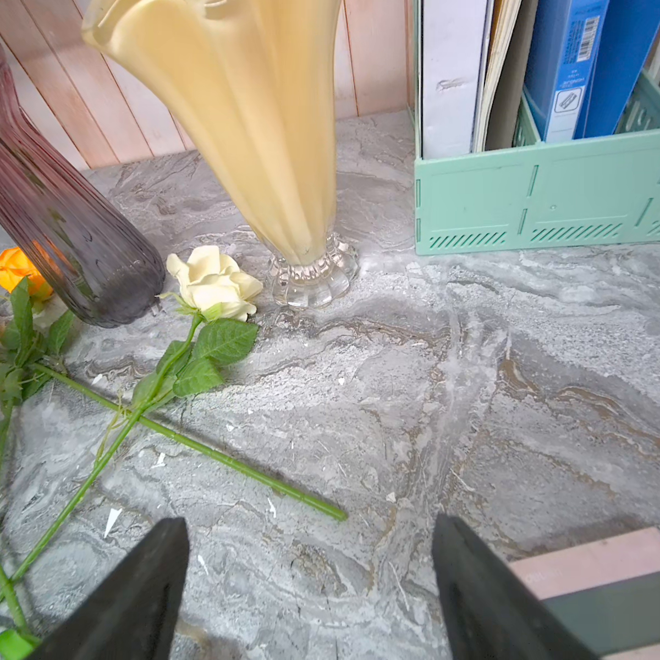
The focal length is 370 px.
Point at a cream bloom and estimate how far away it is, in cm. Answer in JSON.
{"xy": [214, 282], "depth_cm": 31.7}
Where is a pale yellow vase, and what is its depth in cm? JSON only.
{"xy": [236, 60], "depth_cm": 17.4}
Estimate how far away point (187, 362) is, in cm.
31.7
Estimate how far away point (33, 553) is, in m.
0.28
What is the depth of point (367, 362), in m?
0.30
